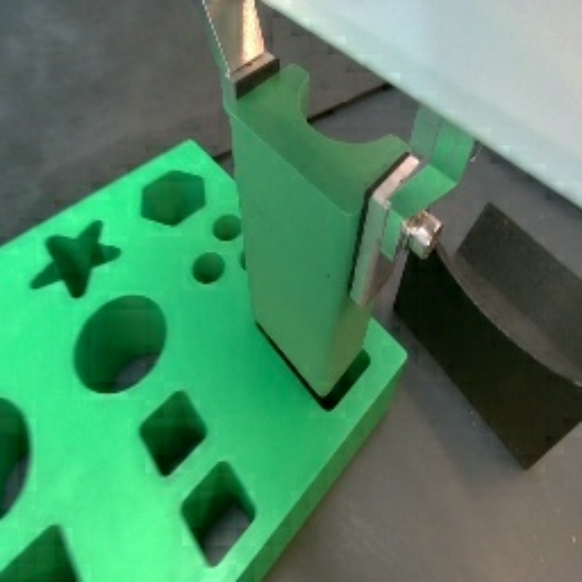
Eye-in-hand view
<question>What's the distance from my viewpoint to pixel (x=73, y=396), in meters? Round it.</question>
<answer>~0.19 m</answer>
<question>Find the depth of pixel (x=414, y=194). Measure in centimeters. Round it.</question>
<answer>~10 cm</answer>
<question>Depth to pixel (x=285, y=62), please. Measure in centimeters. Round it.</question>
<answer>~40 cm</answer>
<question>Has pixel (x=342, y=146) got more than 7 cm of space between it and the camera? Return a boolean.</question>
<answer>true</answer>
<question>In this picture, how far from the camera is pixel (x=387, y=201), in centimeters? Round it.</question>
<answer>~10 cm</answer>
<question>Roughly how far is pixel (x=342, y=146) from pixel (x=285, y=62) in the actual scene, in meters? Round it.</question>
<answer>~0.32 m</answer>
